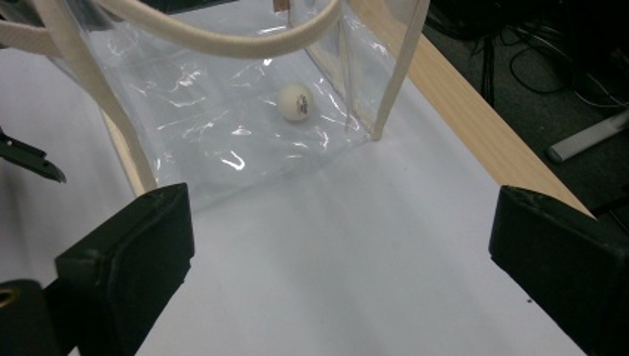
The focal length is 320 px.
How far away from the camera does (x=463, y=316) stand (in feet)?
0.904

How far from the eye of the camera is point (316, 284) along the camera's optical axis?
0.274 meters

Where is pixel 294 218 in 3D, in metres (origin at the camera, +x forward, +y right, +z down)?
(0.299, -0.017, 0.037)

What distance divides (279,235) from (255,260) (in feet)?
0.100

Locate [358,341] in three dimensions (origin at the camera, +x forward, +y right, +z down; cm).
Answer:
(25.7, 3.6, 13.1)

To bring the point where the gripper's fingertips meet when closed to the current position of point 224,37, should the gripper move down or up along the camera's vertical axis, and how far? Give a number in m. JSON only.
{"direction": "up", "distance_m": 0.060}

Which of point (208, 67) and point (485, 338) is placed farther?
point (208, 67)

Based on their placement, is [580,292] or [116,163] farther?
[116,163]

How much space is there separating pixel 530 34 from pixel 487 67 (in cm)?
35.1

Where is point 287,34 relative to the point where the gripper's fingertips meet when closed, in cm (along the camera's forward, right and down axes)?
(1.0, -1.9, -6.3)

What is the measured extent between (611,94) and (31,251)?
1900 millimetres

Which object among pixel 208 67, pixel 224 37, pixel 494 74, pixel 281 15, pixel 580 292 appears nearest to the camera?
pixel 580 292

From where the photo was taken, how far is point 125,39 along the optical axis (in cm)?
37.7

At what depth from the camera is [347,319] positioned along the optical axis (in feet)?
0.865

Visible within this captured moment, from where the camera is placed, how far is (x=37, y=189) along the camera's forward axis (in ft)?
0.933

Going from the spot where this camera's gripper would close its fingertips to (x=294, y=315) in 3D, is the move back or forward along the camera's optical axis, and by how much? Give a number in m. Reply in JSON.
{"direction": "forward", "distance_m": 0.149}

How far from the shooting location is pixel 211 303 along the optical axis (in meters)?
0.258

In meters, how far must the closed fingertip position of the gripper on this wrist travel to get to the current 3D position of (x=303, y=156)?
0.224

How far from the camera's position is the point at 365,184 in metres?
0.325

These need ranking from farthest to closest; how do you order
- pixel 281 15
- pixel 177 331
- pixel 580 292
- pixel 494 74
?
1. pixel 494 74
2. pixel 281 15
3. pixel 177 331
4. pixel 580 292

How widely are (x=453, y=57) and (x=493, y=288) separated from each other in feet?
4.433

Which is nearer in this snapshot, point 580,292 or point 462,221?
point 580,292

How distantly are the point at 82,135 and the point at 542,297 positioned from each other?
1.241 feet

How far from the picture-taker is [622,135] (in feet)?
4.188

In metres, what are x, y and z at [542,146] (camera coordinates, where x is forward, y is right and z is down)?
(1.211, 0.868, -0.123)

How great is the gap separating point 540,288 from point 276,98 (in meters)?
0.327

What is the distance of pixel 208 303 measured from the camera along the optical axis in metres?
0.258
